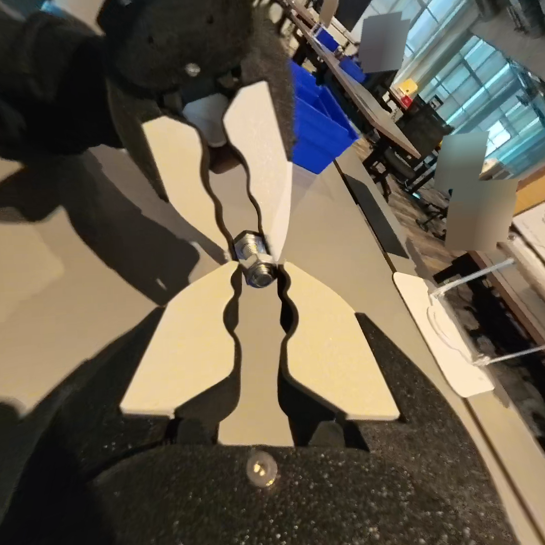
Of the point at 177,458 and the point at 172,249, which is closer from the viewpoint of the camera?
the point at 177,458

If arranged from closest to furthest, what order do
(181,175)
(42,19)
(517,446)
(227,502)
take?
(227,502) → (181,175) → (42,19) → (517,446)

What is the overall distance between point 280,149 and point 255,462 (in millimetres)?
139

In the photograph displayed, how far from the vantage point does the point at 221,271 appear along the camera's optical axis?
0.370 ft

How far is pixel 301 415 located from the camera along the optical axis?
0.234 ft

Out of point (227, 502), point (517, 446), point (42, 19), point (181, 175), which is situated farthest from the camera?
point (517, 446)

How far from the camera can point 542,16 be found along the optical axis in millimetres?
5030

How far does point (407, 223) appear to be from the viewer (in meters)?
3.72

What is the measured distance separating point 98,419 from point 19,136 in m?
0.28

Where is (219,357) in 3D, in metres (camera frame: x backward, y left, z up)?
(-0.073, 0.015, -0.024)

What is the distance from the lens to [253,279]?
134 millimetres

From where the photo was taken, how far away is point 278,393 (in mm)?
76

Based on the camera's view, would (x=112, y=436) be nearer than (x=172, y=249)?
Yes

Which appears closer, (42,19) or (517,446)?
(42,19)

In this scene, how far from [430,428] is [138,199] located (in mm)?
296

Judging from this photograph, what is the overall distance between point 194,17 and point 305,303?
0.14 metres

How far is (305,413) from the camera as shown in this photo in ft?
0.23

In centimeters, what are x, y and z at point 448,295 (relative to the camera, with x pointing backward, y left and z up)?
(-305.3, -193.4, -25.2)

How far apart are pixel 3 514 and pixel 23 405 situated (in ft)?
0.16

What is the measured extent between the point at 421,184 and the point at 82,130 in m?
5.21

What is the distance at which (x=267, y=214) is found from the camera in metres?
0.15

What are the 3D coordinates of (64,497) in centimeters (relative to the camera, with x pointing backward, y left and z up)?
(-4.4, 3.7, -4.0)

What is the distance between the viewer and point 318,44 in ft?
10.13
